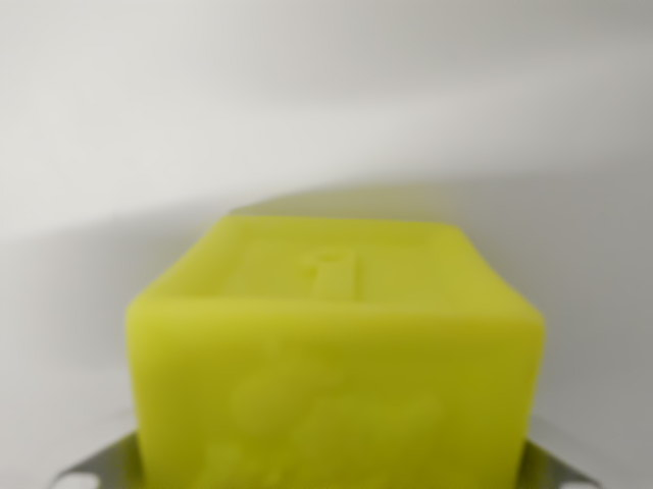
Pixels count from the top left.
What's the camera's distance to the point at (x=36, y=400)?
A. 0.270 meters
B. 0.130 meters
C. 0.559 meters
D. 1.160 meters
B
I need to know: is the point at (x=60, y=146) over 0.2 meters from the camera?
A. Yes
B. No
B
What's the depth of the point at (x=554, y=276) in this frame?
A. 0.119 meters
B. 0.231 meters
A
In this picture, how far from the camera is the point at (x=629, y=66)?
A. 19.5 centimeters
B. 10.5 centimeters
B
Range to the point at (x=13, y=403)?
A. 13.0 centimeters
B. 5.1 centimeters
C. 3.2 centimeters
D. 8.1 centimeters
A
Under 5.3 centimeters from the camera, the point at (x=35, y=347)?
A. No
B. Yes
A
